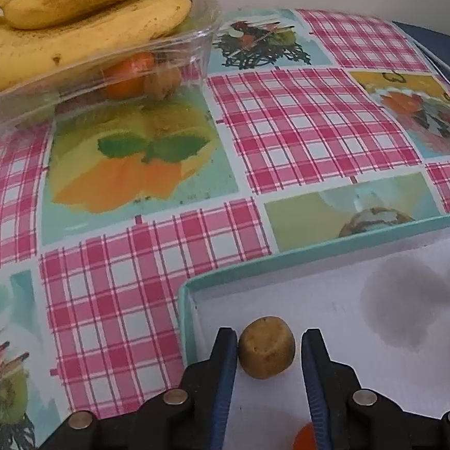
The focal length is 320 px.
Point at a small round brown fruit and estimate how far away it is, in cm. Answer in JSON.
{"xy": [267, 340], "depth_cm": 12.6}
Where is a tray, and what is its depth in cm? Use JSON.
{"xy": [393, 310], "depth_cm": 15.8}
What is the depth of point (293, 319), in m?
0.15
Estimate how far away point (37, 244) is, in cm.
14.4
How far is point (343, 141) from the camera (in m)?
0.20
